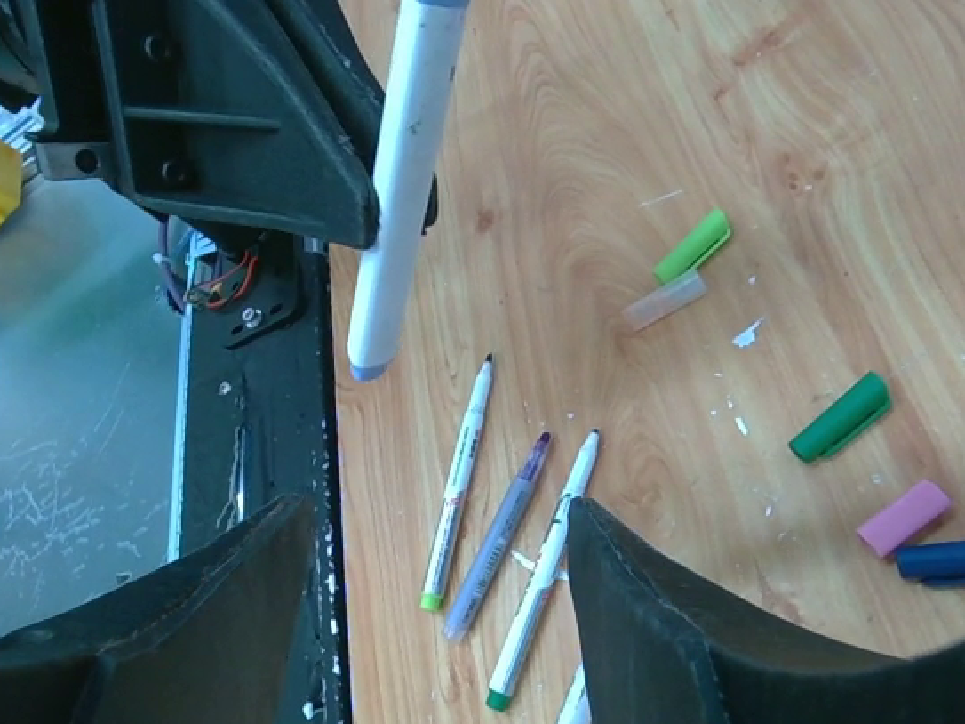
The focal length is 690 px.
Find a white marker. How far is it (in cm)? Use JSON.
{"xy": [429, 27], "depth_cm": 12.6}
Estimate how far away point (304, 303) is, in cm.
46.1
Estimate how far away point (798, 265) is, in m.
0.30
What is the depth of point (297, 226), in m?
0.17
